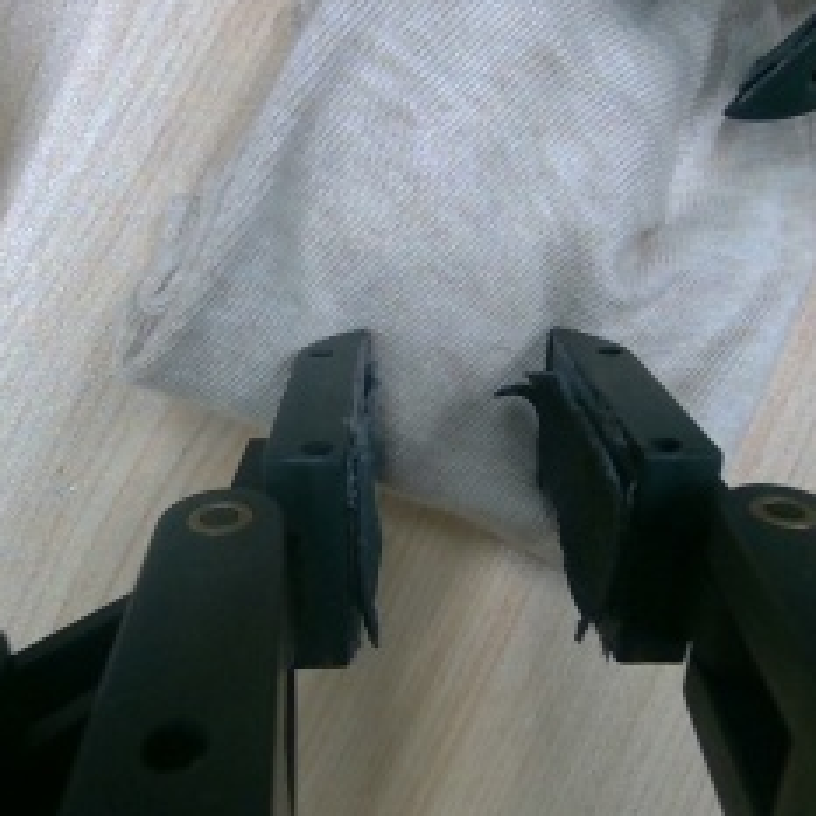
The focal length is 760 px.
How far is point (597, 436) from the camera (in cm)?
8.2
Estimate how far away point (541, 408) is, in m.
0.099
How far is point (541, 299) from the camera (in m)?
0.103
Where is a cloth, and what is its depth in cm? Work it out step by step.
Location: (492, 183)
Edge pixels: (266, 98), (789, 326)
Span in the image = sqrt((789 - 266)**2 + (326 - 98)**2) = 571 px
True span ~ 8.8 cm
Distance from the camera = focal length * true span / span in the image = 760 * 8.8 / 571 = 11.7 cm
